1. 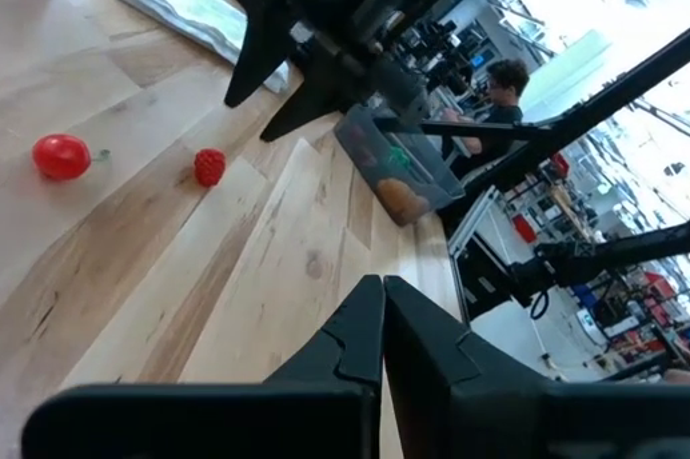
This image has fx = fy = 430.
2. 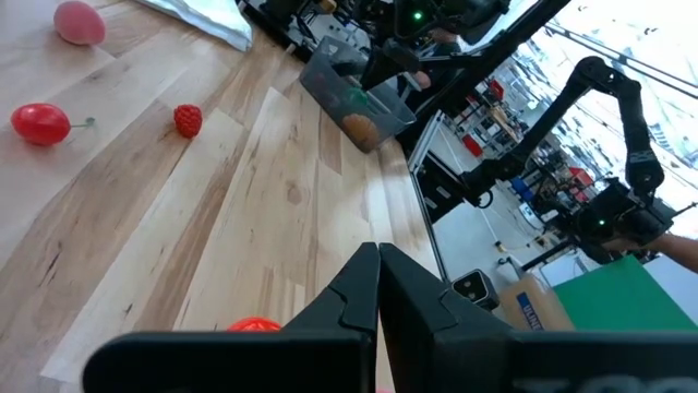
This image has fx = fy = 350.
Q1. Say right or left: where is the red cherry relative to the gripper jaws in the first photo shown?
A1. left

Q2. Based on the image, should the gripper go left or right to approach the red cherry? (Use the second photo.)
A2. left

